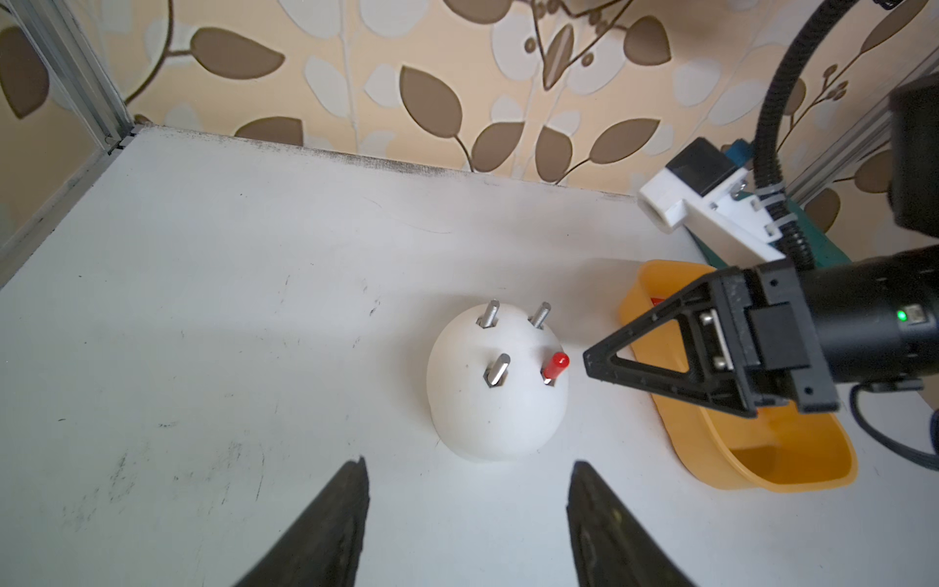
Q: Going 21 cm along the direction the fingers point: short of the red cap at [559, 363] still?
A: No
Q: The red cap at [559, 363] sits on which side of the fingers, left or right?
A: Right
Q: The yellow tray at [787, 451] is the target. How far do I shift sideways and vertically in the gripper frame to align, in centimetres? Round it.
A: Right by 35 cm and down by 22 cm
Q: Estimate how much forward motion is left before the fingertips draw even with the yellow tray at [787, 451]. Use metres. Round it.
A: Around 0.18 m
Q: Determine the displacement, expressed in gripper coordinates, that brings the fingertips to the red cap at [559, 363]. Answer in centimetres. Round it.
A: Right by 6 cm, down by 5 cm and forward by 11 cm
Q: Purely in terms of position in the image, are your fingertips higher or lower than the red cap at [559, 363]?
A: Lower
